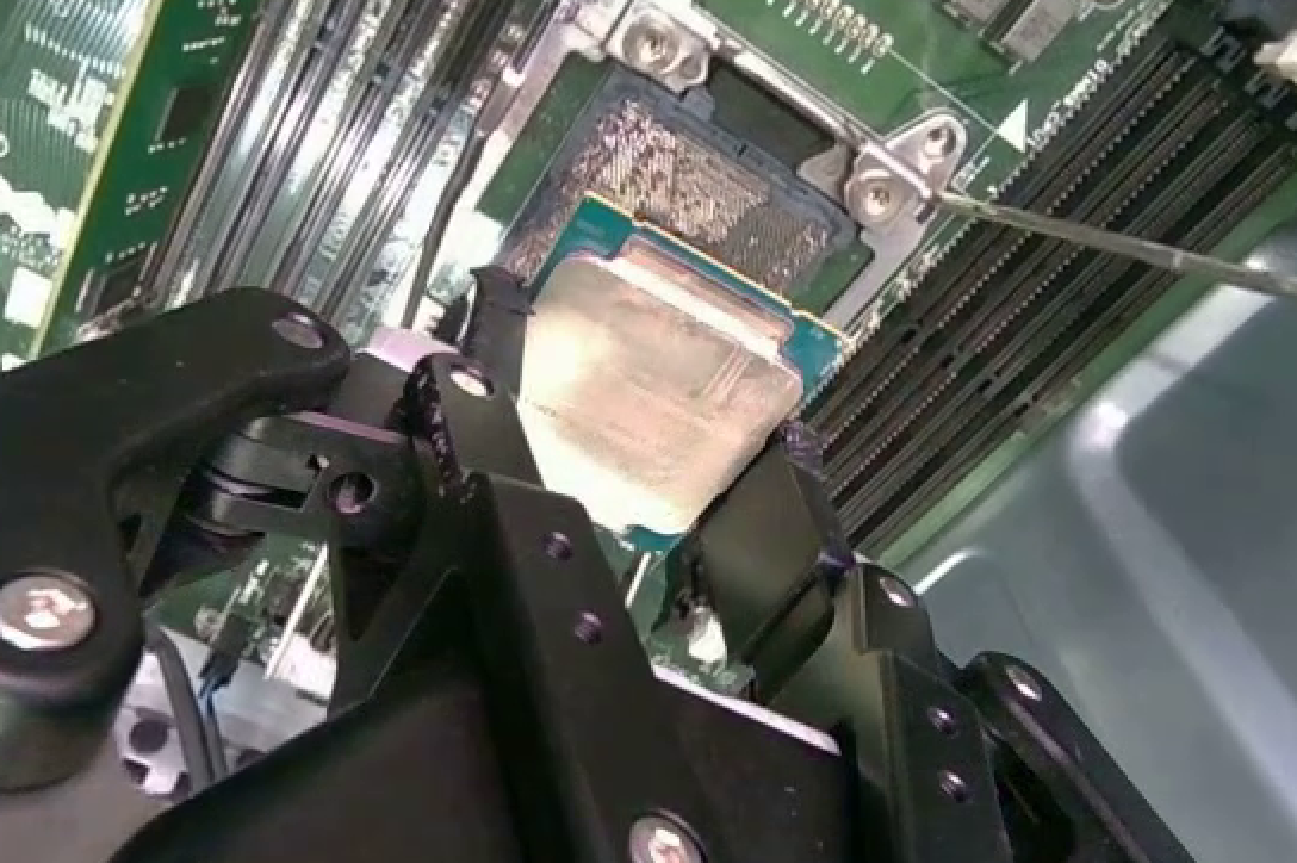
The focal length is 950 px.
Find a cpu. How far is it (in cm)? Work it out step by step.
Position in the image: (659, 382)
Opposite edges: (530, 313), (758, 452)
Size in pixels = sqrt((758 - 530)**2 + (452 - 313)**2) = 267 px
Real size ~ 4.2 cm
Depth = focal length * real size / size in pixels = 950 * 4.2 / 267 = 14.9 cm
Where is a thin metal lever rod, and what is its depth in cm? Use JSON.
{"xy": [1147, 251], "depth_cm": 11.9}
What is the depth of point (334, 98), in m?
0.156
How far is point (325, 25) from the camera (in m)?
0.149
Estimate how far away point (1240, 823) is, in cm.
13.3
